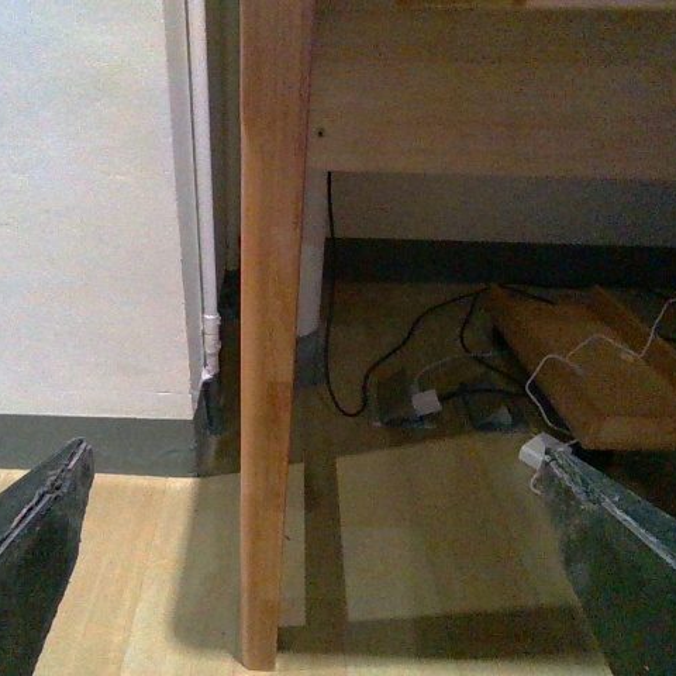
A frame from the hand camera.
Before approaching the leg at 276,27, how far must I move horizontally and vertically to be lined up? Give it in meters.

0.003 metres left, 0.068 metres up

find the forward offset of the leg at 276,27 from the fingertips along the gripper's axis
Give it in meters.

approx. 0.263 metres

